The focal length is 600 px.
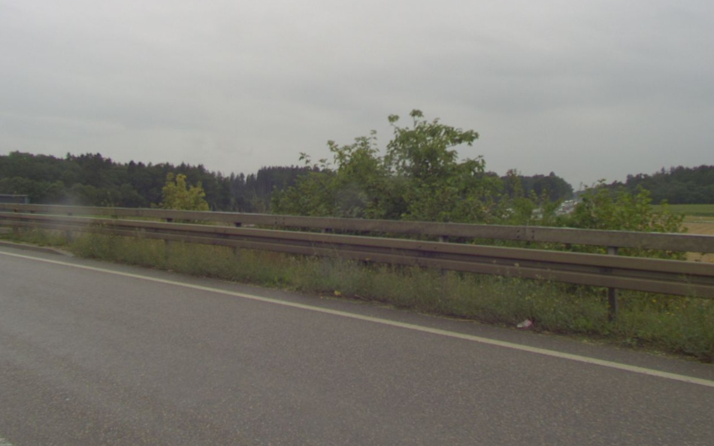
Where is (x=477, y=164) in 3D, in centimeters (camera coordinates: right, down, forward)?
(257, -121, 1269)

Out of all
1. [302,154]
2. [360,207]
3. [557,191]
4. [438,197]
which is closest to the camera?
[557,191]

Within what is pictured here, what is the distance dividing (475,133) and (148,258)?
7.05 m

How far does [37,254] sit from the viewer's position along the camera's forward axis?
12.6 meters

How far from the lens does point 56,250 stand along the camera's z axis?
1249 cm

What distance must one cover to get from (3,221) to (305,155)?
8.66 metres

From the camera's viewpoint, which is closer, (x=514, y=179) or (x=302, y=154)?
(x=514, y=179)

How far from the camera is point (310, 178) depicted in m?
13.0

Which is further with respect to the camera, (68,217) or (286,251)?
(68,217)

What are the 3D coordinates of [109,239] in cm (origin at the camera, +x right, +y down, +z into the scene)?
(-487, 30, 1173)

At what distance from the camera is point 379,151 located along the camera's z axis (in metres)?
12.8

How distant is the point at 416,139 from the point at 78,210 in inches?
302

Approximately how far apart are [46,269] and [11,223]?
18.7ft

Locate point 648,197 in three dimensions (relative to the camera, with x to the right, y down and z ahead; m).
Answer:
(4.33, -0.37, 8.97)

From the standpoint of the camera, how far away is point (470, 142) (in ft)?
41.6

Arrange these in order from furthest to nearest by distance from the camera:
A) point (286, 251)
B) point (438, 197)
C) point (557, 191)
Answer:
point (438, 197) → point (557, 191) → point (286, 251)

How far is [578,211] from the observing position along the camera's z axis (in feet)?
32.7

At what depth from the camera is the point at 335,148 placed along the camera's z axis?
42.7 feet

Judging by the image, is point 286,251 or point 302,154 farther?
point 302,154

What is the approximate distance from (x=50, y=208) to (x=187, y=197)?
6539 millimetres

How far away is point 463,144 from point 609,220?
4.29 m

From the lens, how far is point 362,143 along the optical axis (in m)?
12.2

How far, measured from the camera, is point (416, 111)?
12.3 meters
